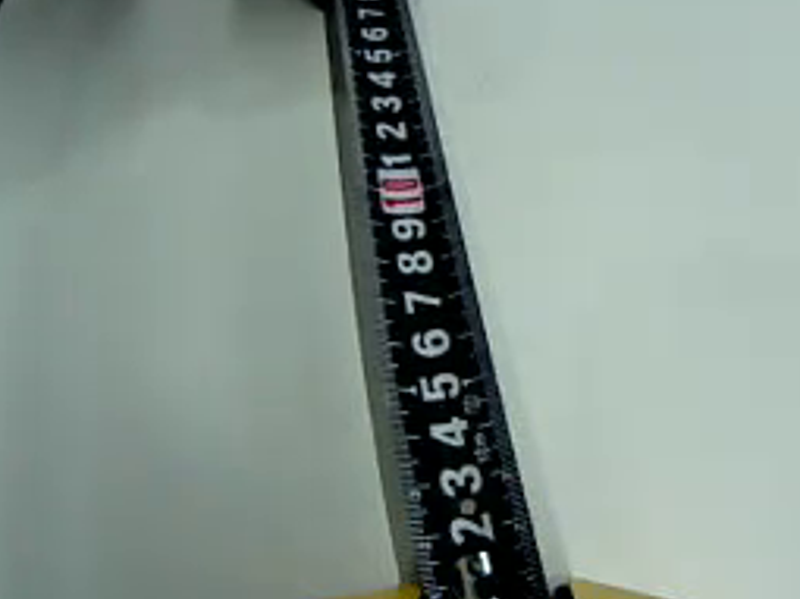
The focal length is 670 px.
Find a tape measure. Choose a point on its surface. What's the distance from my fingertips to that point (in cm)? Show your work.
Where the fingertips would meet: pixel (494, 576), depth ≈ 12.5 cm
Tape measure: pixel (459, 509), depth ≈ 12.1 cm
Forward = object depth − fingertip depth = 12.1 − 12.5 = -0.4 cm
Right of the fingertips ≈ -0.7 cm
Down from the fingertips ≈ -1.7 cm
Straight-line distance = √(forward² + right² + down²) = √((-0.4)² + (-0.7)² + (-1.7)²) = 1.9 cm
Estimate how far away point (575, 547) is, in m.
0.13
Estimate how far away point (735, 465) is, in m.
0.14
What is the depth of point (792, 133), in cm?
18.5
